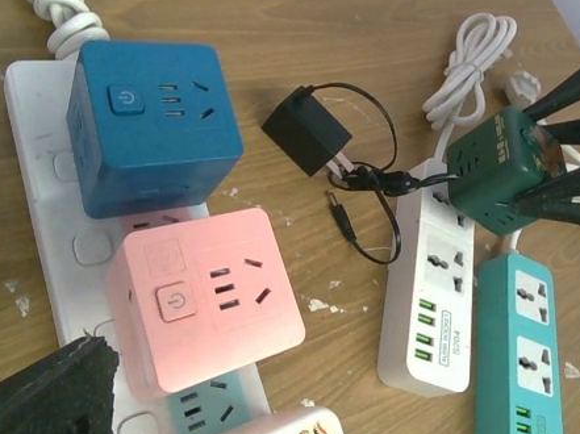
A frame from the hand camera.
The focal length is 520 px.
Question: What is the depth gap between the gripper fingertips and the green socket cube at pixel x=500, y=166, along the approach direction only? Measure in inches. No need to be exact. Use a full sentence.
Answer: Along where the gripper points, the separation between its tips and the green socket cube at pixel x=500, y=166 is 8 inches.

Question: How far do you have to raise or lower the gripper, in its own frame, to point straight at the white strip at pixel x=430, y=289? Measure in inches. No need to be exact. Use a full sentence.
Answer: The TCP, moving up or down in gripper coordinates to center on the white strip at pixel x=430, y=289, needs to go 5 inches down.

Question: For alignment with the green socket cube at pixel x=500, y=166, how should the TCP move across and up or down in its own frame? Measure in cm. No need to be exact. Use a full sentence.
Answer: The alignment correction needed for the green socket cube at pixel x=500, y=166 in the end effector's frame is 9 centimetres to the right and 5 centimetres down.

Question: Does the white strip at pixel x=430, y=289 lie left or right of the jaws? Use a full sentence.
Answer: For alignment with the white strip at pixel x=430, y=289, the direction of travel is right.

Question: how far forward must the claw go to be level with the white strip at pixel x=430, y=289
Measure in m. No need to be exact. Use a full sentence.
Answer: The gripper's remaining advance to be level with the white strip at pixel x=430, y=289 is 0.20 metres.

